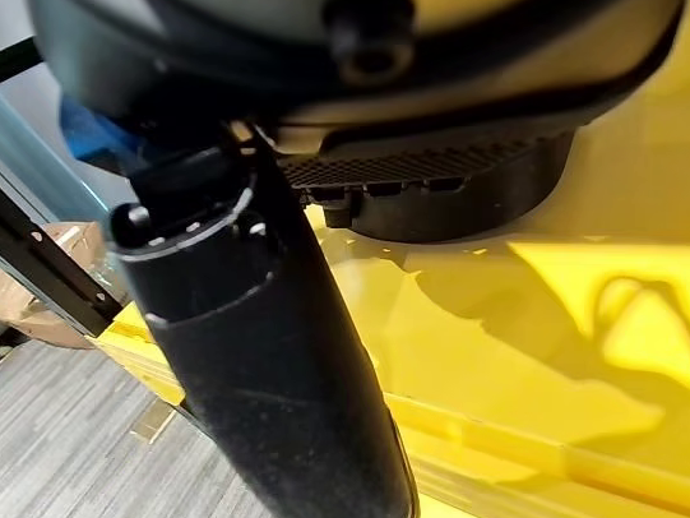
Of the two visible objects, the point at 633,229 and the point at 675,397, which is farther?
the point at 633,229

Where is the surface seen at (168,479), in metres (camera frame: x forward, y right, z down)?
(0.838, -0.397, 0.495)

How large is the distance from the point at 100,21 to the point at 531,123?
0.189ft

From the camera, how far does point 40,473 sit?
3.211ft

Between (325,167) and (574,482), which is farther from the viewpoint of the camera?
(574,482)

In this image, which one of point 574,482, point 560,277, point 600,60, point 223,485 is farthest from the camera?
point 223,485

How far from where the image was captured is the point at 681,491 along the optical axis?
9.3 centimetres

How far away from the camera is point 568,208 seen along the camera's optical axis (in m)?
0.182

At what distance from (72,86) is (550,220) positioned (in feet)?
0.605

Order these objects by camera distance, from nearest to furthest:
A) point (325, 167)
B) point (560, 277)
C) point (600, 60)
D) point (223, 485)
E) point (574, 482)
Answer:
point (600, 60), point (325, 167), point (574, 482), point (560, 277), point (223, 485)

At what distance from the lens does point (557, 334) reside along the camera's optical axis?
13.6 centimetres

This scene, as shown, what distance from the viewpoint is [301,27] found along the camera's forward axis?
4.5cm

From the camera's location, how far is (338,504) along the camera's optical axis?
7.1cm

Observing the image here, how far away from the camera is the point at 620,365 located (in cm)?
12.0

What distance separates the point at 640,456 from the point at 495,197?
0.116m

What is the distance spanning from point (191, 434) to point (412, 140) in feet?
3.376

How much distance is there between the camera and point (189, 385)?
61mm

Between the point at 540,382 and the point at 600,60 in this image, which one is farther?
the point at 540,382

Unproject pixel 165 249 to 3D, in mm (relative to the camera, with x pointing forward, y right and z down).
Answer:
(52, -24, -1)

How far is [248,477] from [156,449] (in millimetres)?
1044

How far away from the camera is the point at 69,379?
125.3 centimetres

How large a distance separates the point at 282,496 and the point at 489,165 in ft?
0.249

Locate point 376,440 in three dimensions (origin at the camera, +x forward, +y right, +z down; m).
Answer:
(0.071, 0.006, 0.034)
